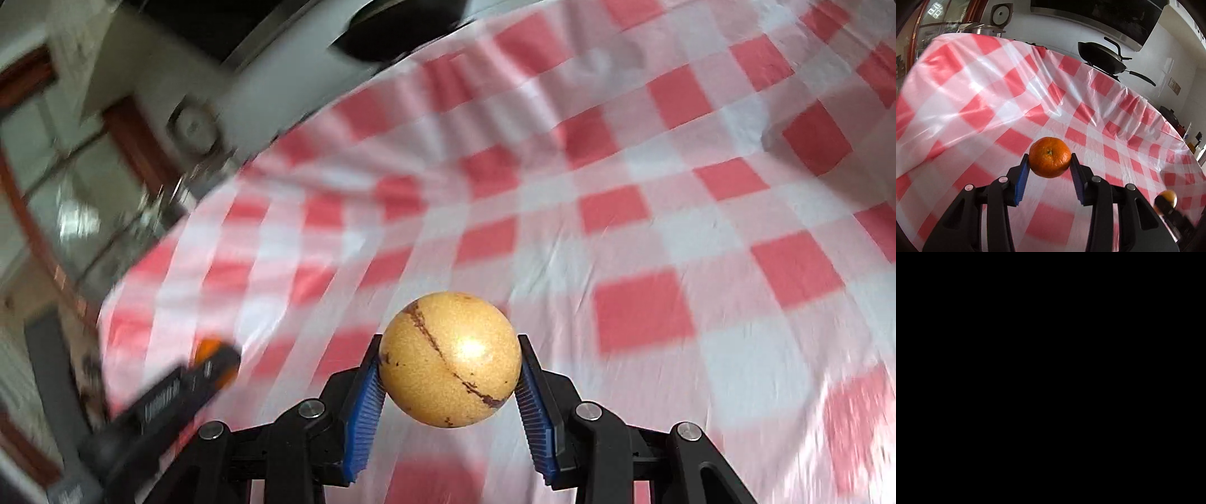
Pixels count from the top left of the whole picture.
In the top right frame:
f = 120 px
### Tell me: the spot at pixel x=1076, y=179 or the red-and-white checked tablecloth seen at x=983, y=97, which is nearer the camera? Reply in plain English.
Comparing the spot at pixel x=1076, y=179 with the red-and-white checked tablecloth seen at x=983, y=97, the nearer to the camera is the spot at pixel x=1076, y=179.

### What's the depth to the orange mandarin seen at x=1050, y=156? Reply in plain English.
Relative to the camera, the orange mandarin seen at x=1050, y=156 sits at a depth of 101 millimetres.

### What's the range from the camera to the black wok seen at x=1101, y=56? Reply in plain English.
Measured from the camera, the black wok seen at x=1101, y=56 is 462 millimetres away.

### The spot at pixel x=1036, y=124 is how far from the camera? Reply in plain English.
In camera coordinates, the spot at pixel x=1036, y=124 has a depth of 286 millimetres.

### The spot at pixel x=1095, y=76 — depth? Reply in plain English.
The spot at pixel x=1095, y=76 lies at roughly 313 millimetres from the camera.

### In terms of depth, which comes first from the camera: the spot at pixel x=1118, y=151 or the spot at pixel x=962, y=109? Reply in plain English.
Comparing the spot at pixel x=1118, y=151 with the spot at pixel x=962, y=109, the nearer to the camera is the spot at pixel x=962, y=109.

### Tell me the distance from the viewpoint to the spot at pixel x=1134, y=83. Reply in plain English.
The spot at pixel x=1134, y=83 sits 750 millimetres from the camera.

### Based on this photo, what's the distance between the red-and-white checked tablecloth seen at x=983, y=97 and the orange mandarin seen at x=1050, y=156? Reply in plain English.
The distance from the red-and-white checked tablecloth seen at x=983, y=97 to the orange mandarin seen at x=1050, y=156 is 172 millimetres.

